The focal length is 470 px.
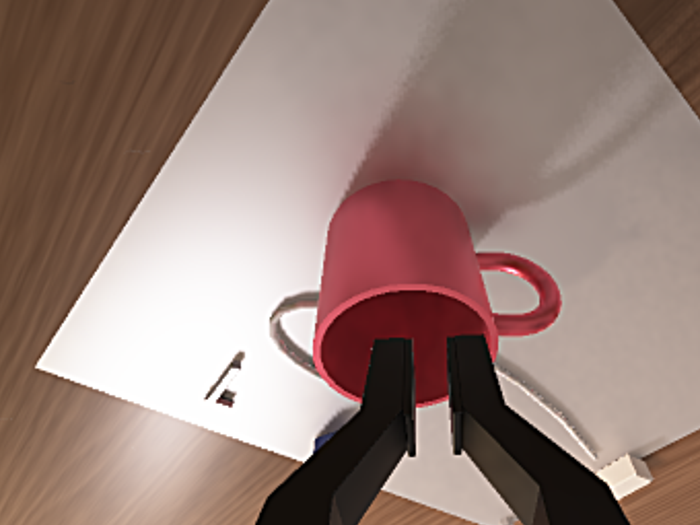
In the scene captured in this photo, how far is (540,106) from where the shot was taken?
8.07 inches

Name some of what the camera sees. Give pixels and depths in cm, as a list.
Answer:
- mug (410,254): 18.5 cm
- block (624,476): 37.7 cm
- hex key (221,386): 32.5 cm

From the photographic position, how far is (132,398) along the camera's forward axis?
0.35 meters

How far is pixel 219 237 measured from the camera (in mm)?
260

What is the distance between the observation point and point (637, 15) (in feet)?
0.59

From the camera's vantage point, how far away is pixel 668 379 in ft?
1.05

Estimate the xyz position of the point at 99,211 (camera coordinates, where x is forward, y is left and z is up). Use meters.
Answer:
(0.253, 0.119, 0.025)

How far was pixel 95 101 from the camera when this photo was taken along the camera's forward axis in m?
0.22

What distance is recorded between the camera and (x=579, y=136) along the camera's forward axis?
0.697 ft

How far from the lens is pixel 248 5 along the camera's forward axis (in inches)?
7.50

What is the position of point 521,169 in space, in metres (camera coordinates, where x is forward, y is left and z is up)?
(0.225, -0.086, 0.046)
